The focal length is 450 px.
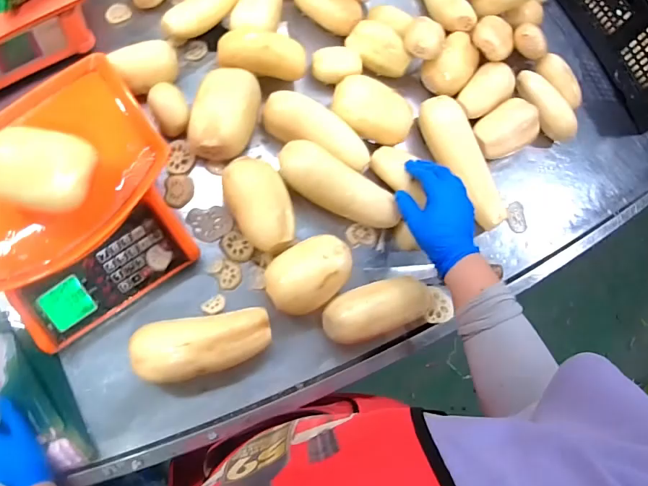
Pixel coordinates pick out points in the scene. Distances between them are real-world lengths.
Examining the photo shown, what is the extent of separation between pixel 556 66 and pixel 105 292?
78.8cm

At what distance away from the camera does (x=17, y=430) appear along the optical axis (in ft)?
1.348

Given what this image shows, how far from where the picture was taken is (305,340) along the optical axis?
1.815ft

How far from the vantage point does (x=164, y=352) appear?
458 millimetres

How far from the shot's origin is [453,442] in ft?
0.782

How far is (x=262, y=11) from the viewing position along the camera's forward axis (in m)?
0.597

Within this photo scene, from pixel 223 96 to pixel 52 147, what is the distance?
23.4 cm

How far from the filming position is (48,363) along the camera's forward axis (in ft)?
1.488

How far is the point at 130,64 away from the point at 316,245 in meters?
0.344

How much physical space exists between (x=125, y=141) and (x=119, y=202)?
6.9cm

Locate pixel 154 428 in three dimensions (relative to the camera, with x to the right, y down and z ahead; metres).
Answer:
(-0.204, 0.230, 0.487)

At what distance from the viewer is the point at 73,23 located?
51.3 centimetres

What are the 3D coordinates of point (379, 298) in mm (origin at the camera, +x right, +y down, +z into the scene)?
(67, 65, 525)

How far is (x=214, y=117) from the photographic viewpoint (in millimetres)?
533

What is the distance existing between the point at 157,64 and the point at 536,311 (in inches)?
57.36

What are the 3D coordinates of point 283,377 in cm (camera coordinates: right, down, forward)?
(-4.9, 16.8, 54.1)

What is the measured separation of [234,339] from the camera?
0.481 meters
